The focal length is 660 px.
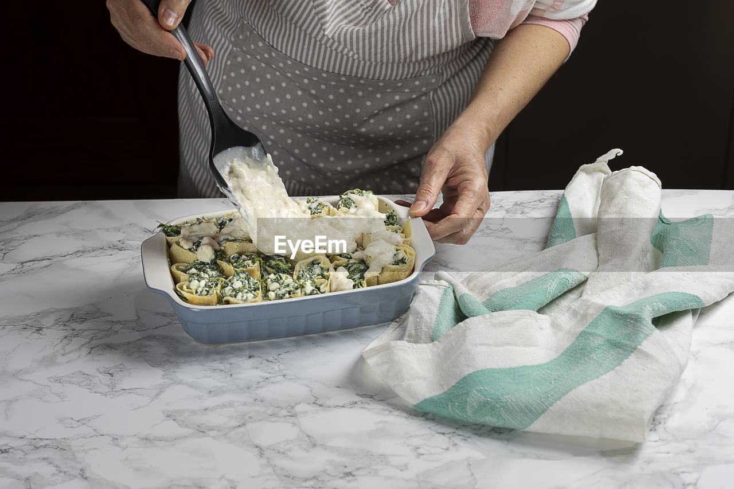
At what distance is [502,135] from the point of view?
2619 mm

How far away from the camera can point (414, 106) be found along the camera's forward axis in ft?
4.30

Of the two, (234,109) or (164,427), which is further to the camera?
(234,109)

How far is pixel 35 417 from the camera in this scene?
2.28 ft

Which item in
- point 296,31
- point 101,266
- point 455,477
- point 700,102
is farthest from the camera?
point 700,102

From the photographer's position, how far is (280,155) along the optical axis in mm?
1392

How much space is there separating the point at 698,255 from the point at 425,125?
59cm

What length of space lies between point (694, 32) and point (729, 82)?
245 millimetres

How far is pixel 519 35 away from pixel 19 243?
0.98m

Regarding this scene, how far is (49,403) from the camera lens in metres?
0.72

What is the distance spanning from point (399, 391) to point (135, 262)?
536 millimetres

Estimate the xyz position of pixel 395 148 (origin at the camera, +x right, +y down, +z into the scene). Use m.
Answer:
(0.06, -0.20, 1.38)

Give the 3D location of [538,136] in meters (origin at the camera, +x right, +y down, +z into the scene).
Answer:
(0.67, -0.42, 2.59)

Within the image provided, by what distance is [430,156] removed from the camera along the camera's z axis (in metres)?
1.07

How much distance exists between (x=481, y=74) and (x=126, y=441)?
38.8 inches

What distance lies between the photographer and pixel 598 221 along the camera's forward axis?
102 centimetres

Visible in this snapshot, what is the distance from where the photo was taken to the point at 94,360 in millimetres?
793

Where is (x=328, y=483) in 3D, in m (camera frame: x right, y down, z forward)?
(-0.04, 0.22, 0.61)

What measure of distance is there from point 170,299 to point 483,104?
0.70 m

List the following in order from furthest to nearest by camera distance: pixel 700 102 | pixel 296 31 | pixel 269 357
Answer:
pixel 700 102, pixel 296 31, pixel 269 357

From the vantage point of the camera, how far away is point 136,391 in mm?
735

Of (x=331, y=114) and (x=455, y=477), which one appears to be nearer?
(x=455, y=477)

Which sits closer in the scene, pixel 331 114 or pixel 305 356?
pixel 305 356
